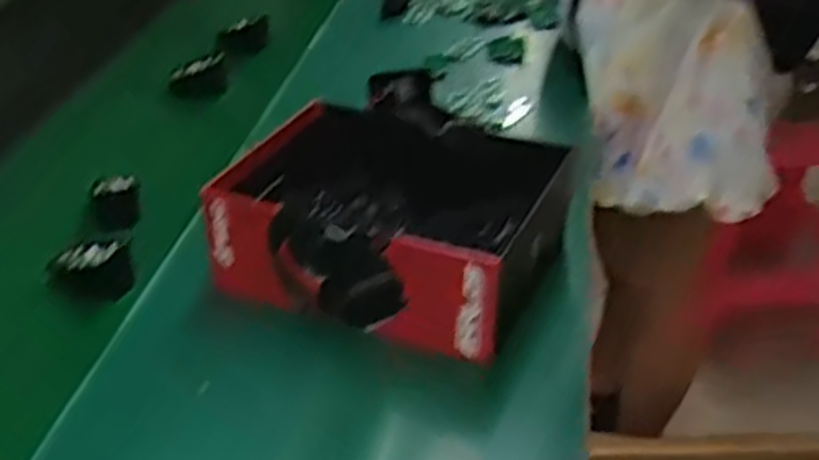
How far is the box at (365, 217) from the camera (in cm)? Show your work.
Edge pixels: (209, 182), (549, 261)
Real size ≈ 28.1 cm
Apparent size = √((549 − 209)² + (261 − 182)²) = 349 px
Focal length ≈ 920 px
Distance = focal length × real size / apparent size = 920 × 28.1 / 349 = 74.1 cm
